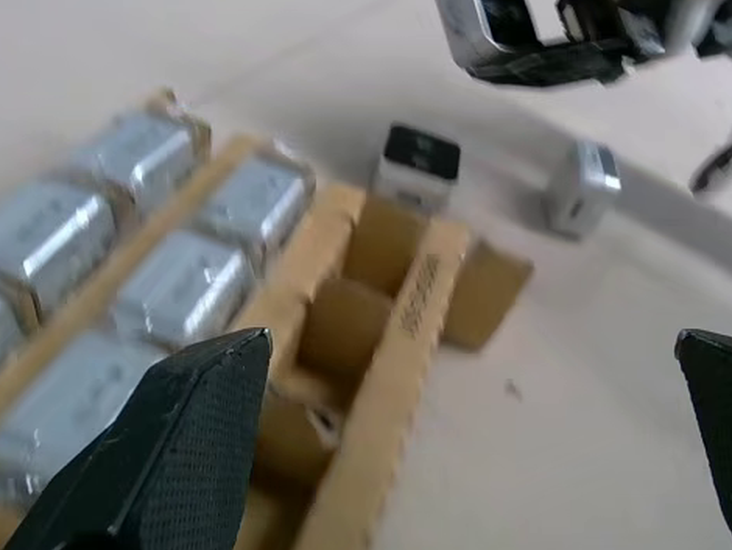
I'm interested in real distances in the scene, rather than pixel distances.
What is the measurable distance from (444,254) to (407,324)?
0.04 meters

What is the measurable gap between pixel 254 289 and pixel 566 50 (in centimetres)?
17.4

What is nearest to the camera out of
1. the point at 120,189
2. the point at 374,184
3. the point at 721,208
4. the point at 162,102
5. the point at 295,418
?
the point at 295,418

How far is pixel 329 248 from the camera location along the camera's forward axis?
22.6 centimetres

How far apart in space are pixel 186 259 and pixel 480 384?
0.397ft

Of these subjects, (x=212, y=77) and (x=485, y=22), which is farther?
(x=212, y=77)

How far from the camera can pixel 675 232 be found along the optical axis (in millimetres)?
356

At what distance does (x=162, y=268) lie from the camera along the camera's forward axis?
0.19 meters

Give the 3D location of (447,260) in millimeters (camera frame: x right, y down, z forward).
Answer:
(30, -5, 227)

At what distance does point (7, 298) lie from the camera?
177 mm

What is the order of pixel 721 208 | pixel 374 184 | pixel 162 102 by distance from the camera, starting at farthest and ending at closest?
pixel 721 208 > pixel 374 184 > pixel 162 102

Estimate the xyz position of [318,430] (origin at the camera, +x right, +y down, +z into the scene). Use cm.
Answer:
(-1.3, 4.2, 16.7)

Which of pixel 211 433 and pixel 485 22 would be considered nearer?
pixel 211 433

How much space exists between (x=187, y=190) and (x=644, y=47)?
0.664 feet

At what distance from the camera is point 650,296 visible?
307 millimetres

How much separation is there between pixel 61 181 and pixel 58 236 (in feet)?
0.09

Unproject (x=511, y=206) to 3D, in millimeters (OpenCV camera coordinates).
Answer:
(80, -37, 333)

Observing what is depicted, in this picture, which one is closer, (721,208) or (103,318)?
(103,318)

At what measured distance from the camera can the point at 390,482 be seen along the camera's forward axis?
0.16m

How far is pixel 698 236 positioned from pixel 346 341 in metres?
0.26

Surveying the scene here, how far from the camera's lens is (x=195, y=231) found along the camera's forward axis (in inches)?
8.05

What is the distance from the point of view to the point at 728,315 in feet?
1.03

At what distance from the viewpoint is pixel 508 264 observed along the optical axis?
0.23 metres
